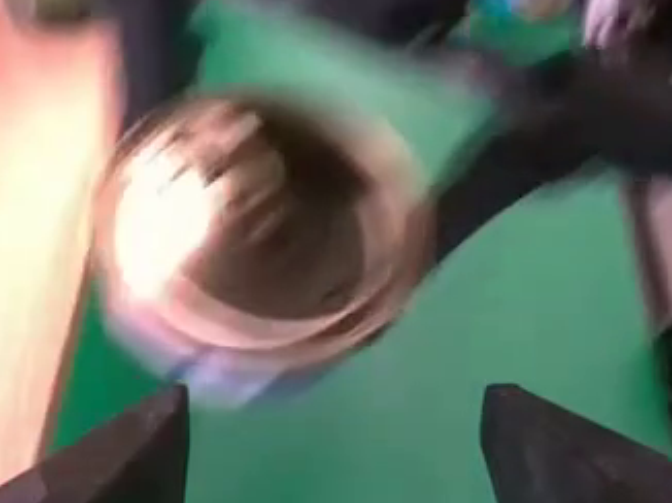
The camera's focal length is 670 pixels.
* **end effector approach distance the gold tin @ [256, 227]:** 0.068 m
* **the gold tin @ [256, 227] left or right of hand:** left
